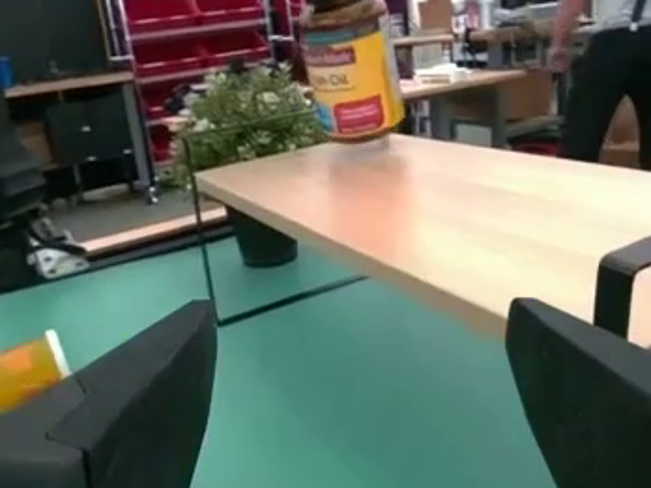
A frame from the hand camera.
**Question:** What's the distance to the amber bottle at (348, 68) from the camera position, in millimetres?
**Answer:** Depth: 455 mm.

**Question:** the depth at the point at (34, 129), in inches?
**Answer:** The camera is 161.7 in from the point at (34, 129).

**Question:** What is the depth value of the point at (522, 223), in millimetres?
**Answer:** That's 318 mm.

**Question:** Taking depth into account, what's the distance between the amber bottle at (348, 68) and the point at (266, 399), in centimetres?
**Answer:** About 25.4 cm apart.

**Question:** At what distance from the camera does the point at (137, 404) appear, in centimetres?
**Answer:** The depth is 7.0 cm.

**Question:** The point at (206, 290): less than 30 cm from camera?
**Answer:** No.

